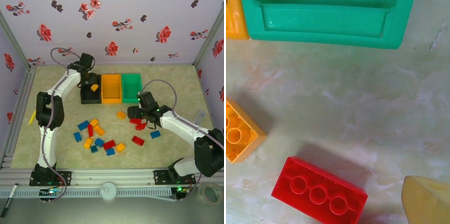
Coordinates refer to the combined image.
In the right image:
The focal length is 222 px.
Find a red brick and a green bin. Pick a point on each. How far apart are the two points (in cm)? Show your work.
Red brick: at (319, 193), depth: about 16.7 cm
Green bin: at (328, 17), depth: about 16.3 cm
Gap across the image: about 13.1 cm
Depth gap = 16.7 - 16.3 = 0.4 cm
Total distance = sqrt(gap across the image^2 + depth gap^2) = sqrt(13.1^2 + 0.4^2) = 13.1 cm
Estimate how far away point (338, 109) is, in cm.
19.2
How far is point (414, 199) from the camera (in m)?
0.083
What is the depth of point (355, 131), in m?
0.186
